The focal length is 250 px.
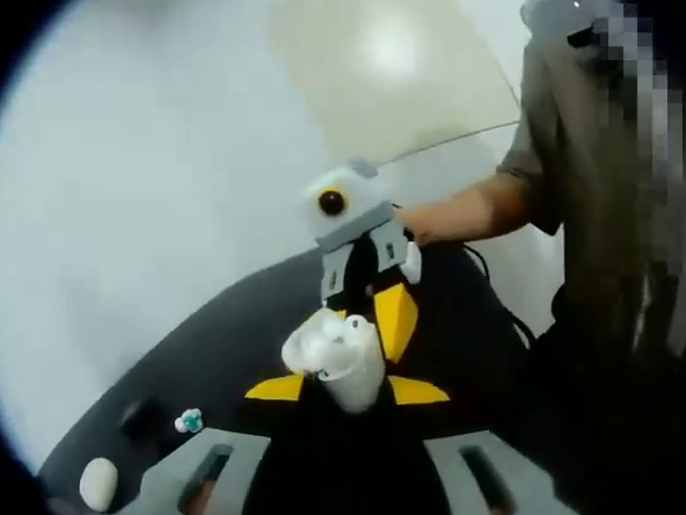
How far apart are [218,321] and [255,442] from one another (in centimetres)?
41.8

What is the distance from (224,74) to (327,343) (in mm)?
894

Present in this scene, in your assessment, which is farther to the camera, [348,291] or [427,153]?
[427,153]

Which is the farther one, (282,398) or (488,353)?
(488,353)

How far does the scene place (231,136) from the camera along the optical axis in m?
0.65

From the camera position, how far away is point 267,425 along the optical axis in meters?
0.07

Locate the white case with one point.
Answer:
[100,483]

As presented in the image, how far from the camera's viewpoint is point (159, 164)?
0.61 metres

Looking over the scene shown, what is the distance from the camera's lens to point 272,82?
579 millimetres

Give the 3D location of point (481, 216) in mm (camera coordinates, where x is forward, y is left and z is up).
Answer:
(281, -180, 55)

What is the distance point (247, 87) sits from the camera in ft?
1.94

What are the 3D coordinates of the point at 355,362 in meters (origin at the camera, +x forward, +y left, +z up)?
(0.102, -0.005, -0.047)

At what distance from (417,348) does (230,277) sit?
0.82m

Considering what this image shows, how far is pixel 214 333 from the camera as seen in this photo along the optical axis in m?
0.35

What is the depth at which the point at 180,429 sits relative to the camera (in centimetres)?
12.7

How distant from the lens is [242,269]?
817 mm

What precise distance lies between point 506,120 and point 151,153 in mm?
1122

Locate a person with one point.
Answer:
(619, 267)

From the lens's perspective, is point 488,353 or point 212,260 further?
point 212,260
